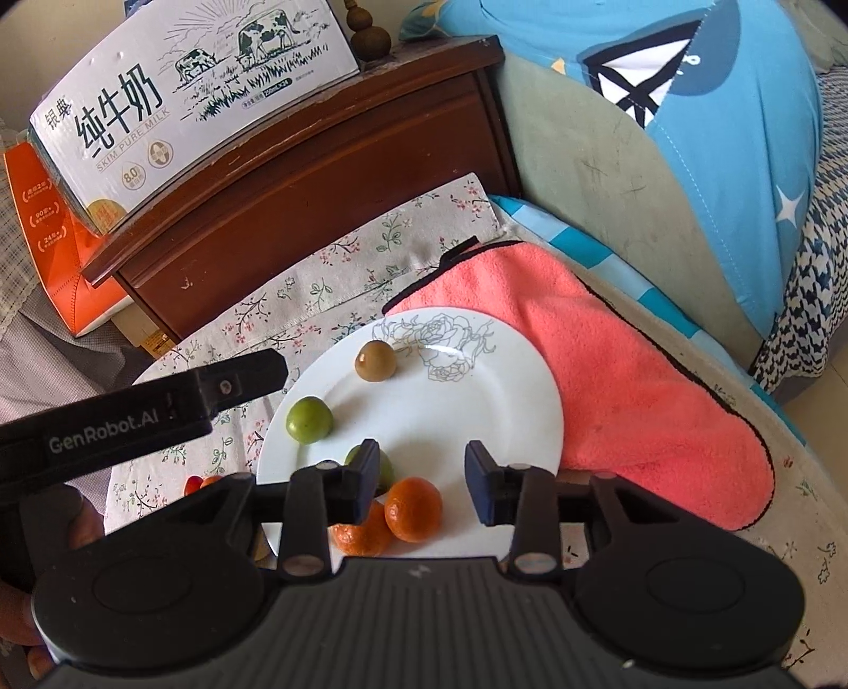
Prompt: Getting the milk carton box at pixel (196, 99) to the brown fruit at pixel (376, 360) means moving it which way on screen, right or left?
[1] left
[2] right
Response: 2

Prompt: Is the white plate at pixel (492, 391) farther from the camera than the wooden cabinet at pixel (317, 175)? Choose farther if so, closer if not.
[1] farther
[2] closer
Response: 2

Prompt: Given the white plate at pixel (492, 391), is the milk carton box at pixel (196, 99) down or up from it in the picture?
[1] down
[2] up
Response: 2

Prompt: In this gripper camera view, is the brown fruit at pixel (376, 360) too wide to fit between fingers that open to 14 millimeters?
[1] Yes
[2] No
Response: 1

